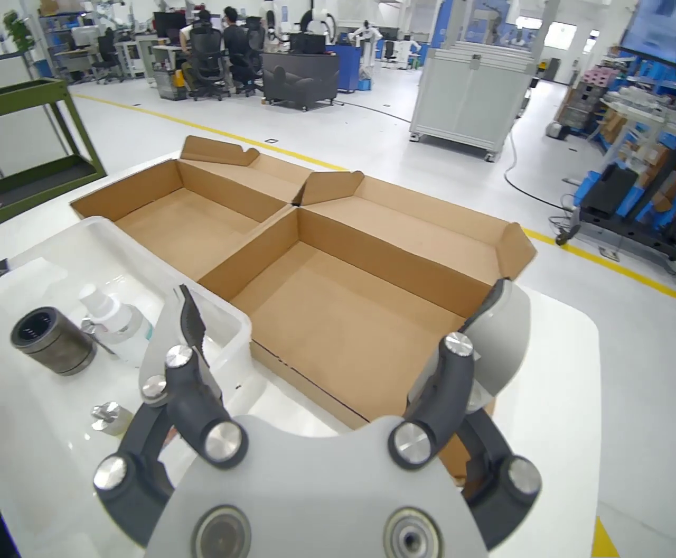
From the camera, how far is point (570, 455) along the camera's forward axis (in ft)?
0.756

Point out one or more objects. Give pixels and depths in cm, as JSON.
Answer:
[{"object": "bearing", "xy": [53, 341], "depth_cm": 24.6}]

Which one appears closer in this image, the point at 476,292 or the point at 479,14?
the point at 476,292

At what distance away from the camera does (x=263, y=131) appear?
258.0 cm

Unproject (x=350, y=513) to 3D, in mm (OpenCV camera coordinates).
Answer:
(5, 48, 46)

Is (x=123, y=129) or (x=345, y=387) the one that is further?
(x=123, y=129)

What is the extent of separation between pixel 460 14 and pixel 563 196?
5.624 ft

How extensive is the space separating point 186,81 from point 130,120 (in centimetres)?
124.7

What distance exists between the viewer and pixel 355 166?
81.35 inches

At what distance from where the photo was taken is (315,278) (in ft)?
1.277

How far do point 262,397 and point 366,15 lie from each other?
5.608 m

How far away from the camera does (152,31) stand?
12.383 feet

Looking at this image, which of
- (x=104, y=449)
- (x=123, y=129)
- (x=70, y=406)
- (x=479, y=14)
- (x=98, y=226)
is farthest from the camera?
(x=123, y=129)

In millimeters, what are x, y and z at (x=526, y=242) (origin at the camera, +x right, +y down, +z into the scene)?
(274, -36, 332)

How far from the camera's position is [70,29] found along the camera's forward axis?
11.395 feet

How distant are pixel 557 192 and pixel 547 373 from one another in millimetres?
2467

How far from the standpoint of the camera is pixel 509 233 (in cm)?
42.7

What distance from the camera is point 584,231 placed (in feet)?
5.158
